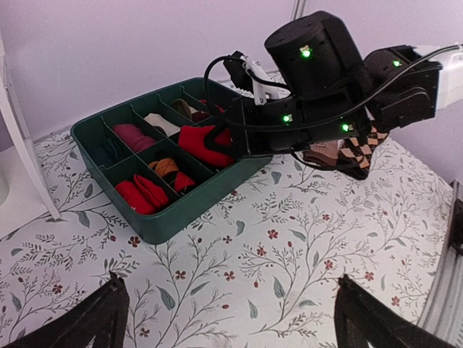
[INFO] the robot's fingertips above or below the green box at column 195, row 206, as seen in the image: Below.
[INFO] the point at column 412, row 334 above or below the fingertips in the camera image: Below.
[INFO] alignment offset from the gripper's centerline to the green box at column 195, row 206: Left 0.045 metres, down 0.092 metres.
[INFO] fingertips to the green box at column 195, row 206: 0.228 metres.
